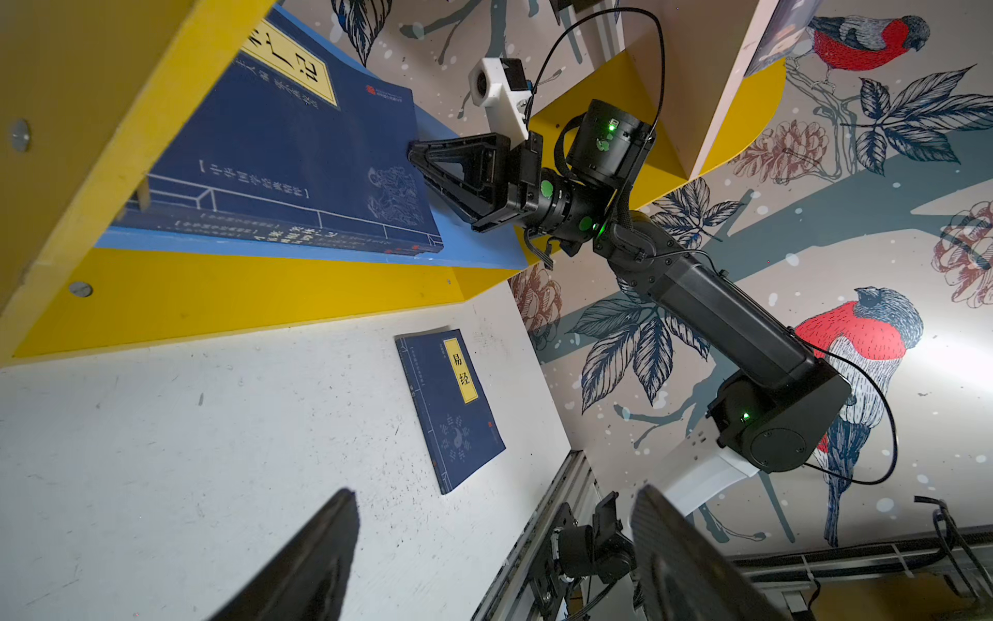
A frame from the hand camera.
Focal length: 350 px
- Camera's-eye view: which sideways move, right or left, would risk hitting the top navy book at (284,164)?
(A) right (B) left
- B
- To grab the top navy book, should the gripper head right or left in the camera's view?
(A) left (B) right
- A
